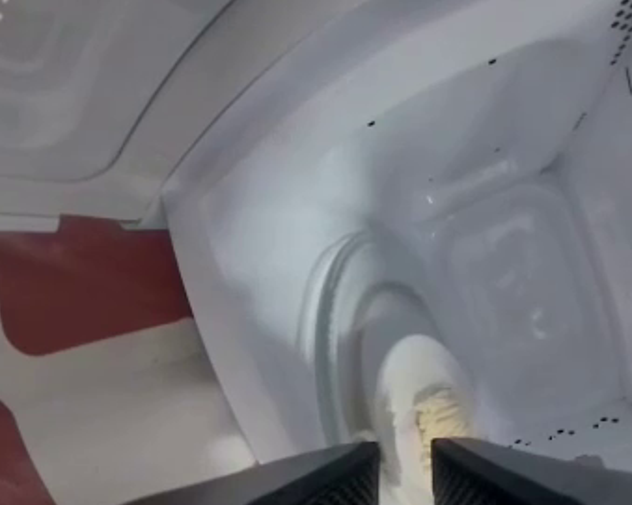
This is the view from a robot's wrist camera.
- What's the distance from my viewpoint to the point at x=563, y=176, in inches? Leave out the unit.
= 8.3
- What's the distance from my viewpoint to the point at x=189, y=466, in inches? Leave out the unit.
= 4.0
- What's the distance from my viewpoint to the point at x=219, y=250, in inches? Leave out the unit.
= 4.3
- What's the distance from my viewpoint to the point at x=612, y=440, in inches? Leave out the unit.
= 5.5
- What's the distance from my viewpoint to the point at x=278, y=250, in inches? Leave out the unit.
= 5.3
